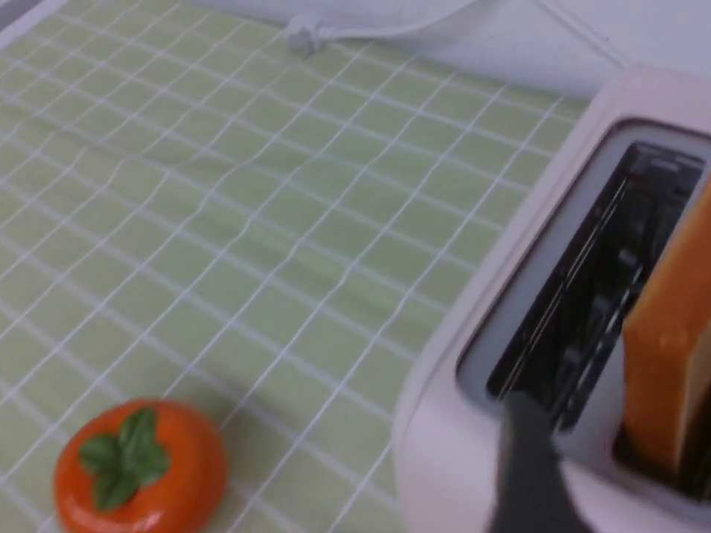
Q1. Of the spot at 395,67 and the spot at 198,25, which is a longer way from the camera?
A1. That would be the spot at 198,25.

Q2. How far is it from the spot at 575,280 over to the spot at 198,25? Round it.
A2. Best guess: 62 centimeters.

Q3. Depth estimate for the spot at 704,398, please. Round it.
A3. The depth is 20 centimeters.

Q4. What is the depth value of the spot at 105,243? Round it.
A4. Around 55 centimeters.

